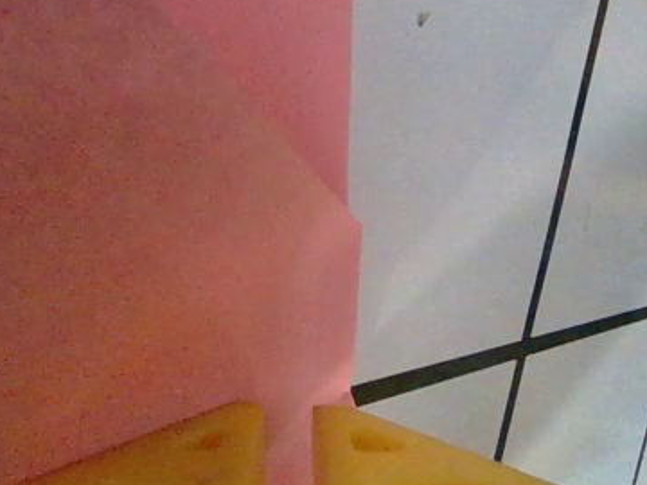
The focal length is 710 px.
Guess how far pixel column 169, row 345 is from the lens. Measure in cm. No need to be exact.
roughly 8 centimetres
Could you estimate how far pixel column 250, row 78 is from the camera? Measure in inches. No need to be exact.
roughly 3 inches
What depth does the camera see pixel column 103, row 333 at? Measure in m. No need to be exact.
roughly 0.07 metres
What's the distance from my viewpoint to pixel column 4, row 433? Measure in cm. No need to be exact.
roughly 7 centimetres
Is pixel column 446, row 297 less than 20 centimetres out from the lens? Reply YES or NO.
YES
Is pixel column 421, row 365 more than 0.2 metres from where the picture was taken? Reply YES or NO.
NO
